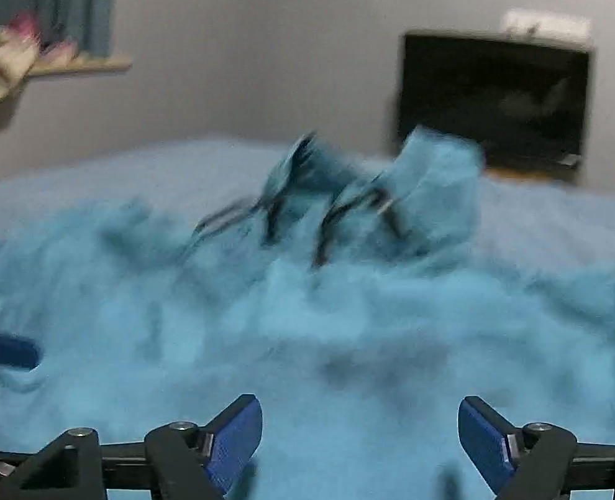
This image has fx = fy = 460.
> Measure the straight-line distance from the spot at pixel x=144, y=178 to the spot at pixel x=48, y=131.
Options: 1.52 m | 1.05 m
1.52 m
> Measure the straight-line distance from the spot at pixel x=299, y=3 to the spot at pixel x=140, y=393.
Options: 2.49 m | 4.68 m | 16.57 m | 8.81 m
2.49 m
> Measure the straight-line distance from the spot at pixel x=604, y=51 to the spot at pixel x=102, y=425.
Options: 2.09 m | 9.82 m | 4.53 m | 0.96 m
2.09 m
